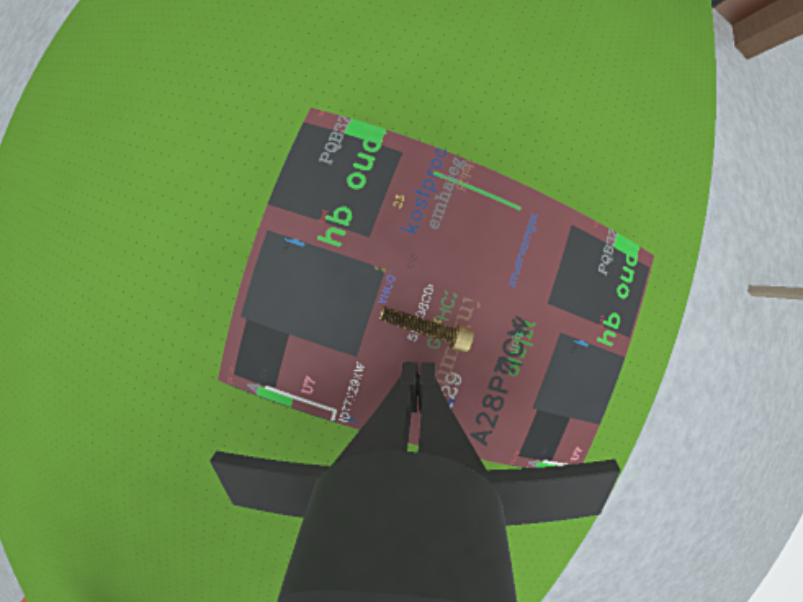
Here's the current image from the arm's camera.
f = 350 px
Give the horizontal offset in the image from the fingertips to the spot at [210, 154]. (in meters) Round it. Left 0.13 m.
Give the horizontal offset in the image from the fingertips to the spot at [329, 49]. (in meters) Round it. Left 0.06 m.
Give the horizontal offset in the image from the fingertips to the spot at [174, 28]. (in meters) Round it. Left 0.19 m.
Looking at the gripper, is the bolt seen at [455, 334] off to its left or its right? Right.
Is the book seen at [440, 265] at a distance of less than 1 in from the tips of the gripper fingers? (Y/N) N.
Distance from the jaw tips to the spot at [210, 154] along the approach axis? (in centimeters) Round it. 5 cm.
